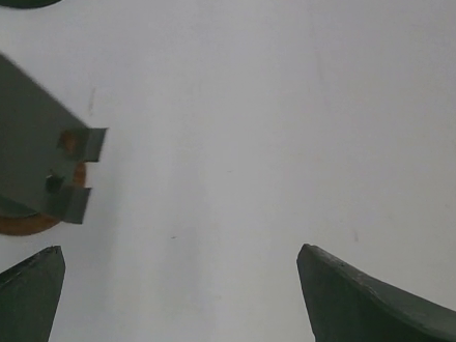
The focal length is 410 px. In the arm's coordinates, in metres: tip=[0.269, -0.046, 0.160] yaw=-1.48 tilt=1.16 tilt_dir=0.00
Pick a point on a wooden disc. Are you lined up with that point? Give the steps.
Wooden disc: at (26, 226)
Going straight down, the gripper lands at: (144, 279)
Offset right in the picture ≈ -0.083 m
Offset up in the picture ≈ 0.036 m
Picture right, in the arm's axes = (cos(yaw), sin(yaw)) = (cos(-1.48), sin(-1.48)) = (0.091, -0.996)
Picture up, in the arm's axes = (-sin(yaw), cos(yaw)) = (0.996, 0.091)
Move = offset right × picture right + offset up × picture up = -0.083 × (0.091, -0.996) + 0.036 × (0.996, 0.091) = (0.028, 0.086) m
Target = tip + move = (0.269, -0.046) + (0.028, 0.086) = (0.297, 0.040) m
Length of the move = √(0.028² + 0.086²) = 0.090 m
Lined up (within 0.02 m)? 0.090 ≥ 0.02, so no
